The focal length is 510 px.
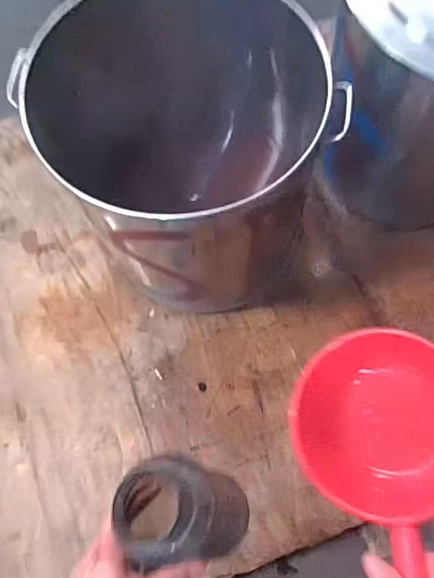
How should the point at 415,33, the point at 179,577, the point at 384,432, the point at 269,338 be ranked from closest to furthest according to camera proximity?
1. the point at 179,577
2. the point at 384,432
3. the point at 415,33
4. the point at 269,338

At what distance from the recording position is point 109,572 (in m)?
0.47

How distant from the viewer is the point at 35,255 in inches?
50.15

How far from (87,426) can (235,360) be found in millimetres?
349

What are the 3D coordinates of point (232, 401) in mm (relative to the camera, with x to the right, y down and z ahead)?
(37, 253, 1119)

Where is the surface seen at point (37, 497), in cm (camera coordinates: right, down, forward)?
(-36.8, 43.8, 108.0)

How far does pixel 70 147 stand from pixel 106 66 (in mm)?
139

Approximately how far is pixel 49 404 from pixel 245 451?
0.44 metres

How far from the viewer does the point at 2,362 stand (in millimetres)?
1182

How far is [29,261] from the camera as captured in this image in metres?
1.27

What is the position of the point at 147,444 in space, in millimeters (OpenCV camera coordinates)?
(-145, 339, 1102)

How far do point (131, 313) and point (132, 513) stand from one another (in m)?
0.71

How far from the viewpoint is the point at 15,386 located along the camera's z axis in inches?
45.79

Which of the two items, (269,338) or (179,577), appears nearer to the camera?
(179,577)

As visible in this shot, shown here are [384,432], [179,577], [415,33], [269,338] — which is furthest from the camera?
[269,338]

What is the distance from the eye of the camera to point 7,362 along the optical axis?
118.3 centimetres

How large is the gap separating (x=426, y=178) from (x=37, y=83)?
2.769 ft

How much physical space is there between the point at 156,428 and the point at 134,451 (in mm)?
65

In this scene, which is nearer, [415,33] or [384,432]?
[384,432]

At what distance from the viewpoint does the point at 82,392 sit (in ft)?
3.79

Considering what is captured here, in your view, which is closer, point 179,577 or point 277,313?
point 179,577

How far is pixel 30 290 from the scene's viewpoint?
4.110ft

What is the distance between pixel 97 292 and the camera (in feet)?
4.05
